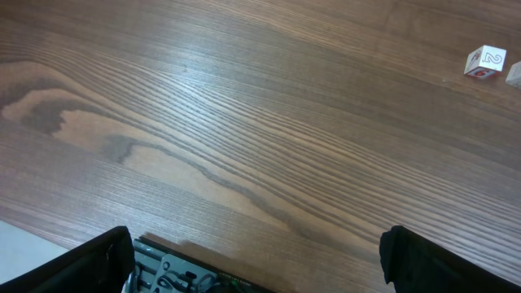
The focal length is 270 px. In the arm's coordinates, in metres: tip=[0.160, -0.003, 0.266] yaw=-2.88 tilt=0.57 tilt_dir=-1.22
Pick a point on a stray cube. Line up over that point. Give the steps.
Stray cube: pixel (486, 60)
Going straight down, the gripper lands at: (271, 193)
Offset right in the image: about 0.282 m
Offset up in the image: about 0.177 m
Image right, in the arm's axes = (cos(yaw), sin(yaw)) = (cos(-2.88), sin(-2.88)) = (-0.966, -0.259)
Image up, in the arm's axes = (-sin(yaw), cos(yaw)) = (0.259, -0.966)
Move = offset right * image right + offset up * image up = 0.282 * (-0.966, -0.259) + 0.177 * (0.259, -0.966) = (-0.227, -0.244) m
Target = tip + move = (0.160, -0.003) + (-0.227, -0.244) = (-0.067, -0.247) m
Length of the move = sqrt((-0.227)^2 + (-0.244)^2) = 0.333 m
Lined up to begin with (within 0.02 m)? 0.333 >= 0.02, so no
